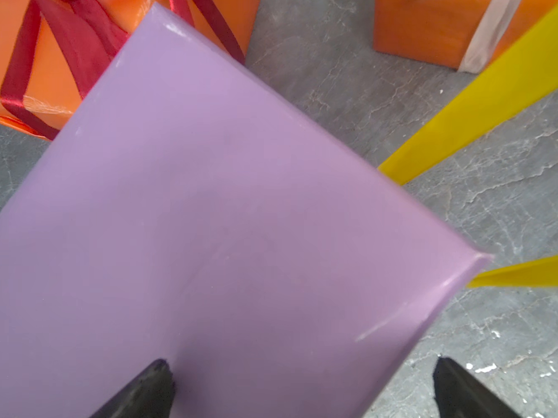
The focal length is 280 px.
Input: In this picture, the dark red bow is left of the gripper or right? Return JSON.
Output: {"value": "left"}
Input: Project the fingertip-to-dark red bow vector onto the approach axis: how long is it? Report lengths in millimetres. Return JSON.
Output: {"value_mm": 108}
Input: Do we move right or left to line up with the medium orange gift box at pixel (42,43)? Return JSON.
Output: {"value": "left"}
Input: Along the gripper frame's vertical axis, how far is the medium orange gift box at pixel (42,43) from where the gripper points? Report lengths in millimetres. Return JSON. Positive means up.
Output: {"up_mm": 96}
Input: How far above or below the gripper's pointing line does the dark red bow sit in the in-hand camera? Report lengths in millimetres. Return JSON. Use signs: + is up.
Output: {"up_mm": 98}
Input: At what distance from the camera does the medium orange gift box at pixel (42,43) appear? Report lengths in millimetres. Return JSON.
Output: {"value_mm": 171}
